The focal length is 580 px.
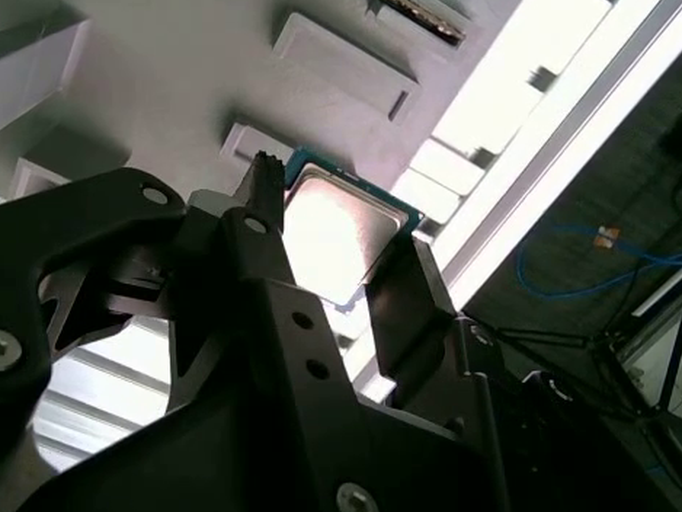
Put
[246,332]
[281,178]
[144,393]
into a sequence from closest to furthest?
[246,332]
[281,178]
[144,393]

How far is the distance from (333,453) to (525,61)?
21.5 cm

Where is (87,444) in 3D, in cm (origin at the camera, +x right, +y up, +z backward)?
(-15.8, -11.8, -34.6)

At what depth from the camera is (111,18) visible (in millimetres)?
217

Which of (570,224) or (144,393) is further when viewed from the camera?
(570,224)

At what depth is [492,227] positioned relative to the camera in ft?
0.924

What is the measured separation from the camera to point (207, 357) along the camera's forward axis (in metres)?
0.098

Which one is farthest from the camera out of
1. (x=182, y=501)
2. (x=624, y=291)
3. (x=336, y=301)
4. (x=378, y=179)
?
(x=624, y=291)

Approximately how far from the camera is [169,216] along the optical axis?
0.351 feet

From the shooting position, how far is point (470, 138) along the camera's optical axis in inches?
10.17

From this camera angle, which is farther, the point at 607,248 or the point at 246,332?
the point at 607,248

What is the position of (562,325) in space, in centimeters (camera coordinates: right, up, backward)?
(51.9, -16.3, -139.8)

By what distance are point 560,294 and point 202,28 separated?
127.2 centimetres

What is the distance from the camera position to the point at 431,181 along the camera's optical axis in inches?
10.54

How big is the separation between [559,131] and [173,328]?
207 millimetres

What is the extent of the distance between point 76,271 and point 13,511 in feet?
0.141

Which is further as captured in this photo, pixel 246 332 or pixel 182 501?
pixel 246 332

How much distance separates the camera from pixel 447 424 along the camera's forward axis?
10.2cm

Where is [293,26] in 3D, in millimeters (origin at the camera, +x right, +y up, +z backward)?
(-18, 85, -213)

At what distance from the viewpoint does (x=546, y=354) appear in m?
1.351

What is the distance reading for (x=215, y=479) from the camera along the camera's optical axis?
66 millimetres

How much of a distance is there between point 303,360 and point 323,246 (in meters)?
0.074
